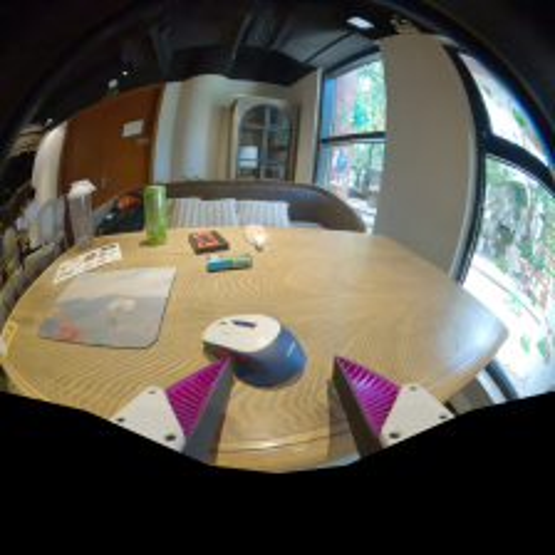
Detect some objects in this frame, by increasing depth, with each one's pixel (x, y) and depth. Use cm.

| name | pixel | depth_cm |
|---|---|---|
| small white object | [415, 410] | 6.9 |
| small white object | [149, 415] | 7.0 |
| white and blue computer mouse | [261, 350] | 17.5 |
| green battery pack | [216, 263] | 37.9 |
| green can | [154, 196] | 43.4 |
| black and red box | [206, 241] | 48.3 |
| small white object | [256, 234] | 53.2 |
| striped cushion | [184, 211] | 121.4 |
| striped cushion | [271, 214] | 130.9 |
| brown leather sofa | [308, 204] | 150.7 |
| small white object | [130, 130] | 193.8 |
| wooden glass cabinet | [263, 132] | 220.0 |

